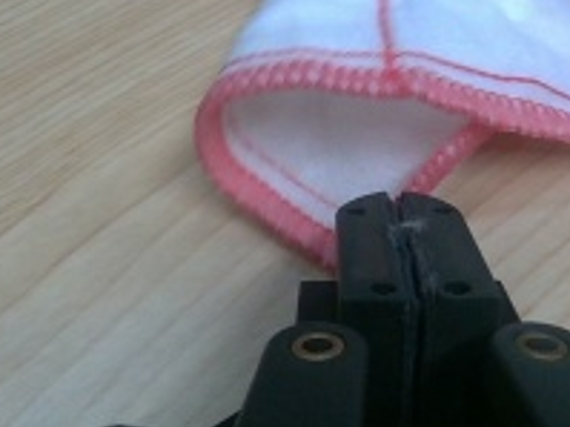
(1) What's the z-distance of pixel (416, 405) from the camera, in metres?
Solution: It's 0.075 m away.
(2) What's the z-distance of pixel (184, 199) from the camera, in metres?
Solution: It's 0.124 m away.
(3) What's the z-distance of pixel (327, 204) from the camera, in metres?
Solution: It's 0.105 m away.
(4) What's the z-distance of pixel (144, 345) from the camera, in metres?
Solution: It's 0.110 m away.
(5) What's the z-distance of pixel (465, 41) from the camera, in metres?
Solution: It's 0.118 m away.
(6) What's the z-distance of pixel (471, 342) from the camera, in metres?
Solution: It's 0.073 m away.
